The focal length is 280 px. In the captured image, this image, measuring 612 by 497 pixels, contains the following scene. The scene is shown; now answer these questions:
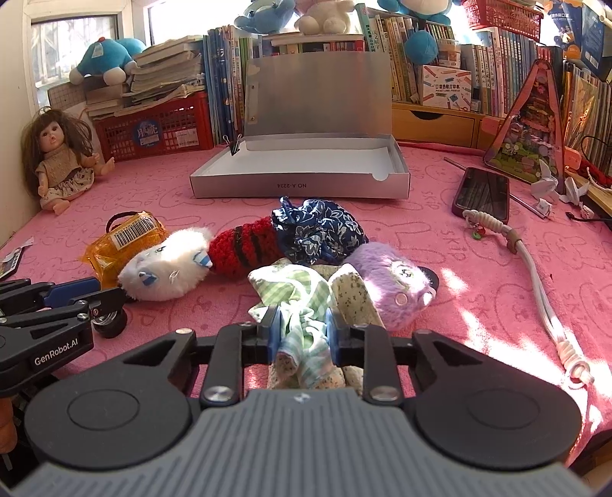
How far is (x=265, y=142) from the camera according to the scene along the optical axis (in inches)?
21.72

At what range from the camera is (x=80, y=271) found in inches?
10.52

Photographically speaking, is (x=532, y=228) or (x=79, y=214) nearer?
(x=532, y=228)

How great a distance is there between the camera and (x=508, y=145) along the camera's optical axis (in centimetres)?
41.4

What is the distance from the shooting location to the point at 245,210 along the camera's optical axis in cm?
35.6

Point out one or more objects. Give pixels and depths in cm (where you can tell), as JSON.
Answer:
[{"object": "open silver box", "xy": [302, 168]}, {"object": "doll", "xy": [61, 161]}, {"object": "white cord", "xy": [540, 292]}, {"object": "dark phone", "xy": [482, 193], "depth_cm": 34.0}, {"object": "purple fluffy toy", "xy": [394, 285], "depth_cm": 18.7}]

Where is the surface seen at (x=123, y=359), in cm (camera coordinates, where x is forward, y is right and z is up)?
(6.4, -5.1, -3.3)

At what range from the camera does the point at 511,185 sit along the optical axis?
0.398 m

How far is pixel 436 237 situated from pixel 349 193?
0.121 metres

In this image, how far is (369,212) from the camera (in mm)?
336

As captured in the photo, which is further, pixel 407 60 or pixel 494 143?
pixel 407 60

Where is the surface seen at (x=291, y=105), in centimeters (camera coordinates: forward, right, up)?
(56.5, -2.5, 29.8)

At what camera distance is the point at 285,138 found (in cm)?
54.2

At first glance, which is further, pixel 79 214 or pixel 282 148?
pixel 282 148

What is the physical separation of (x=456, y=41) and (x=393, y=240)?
52.6 centimetres

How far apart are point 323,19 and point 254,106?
0.897ft

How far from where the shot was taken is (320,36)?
1.637 ft

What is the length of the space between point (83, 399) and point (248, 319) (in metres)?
0.171
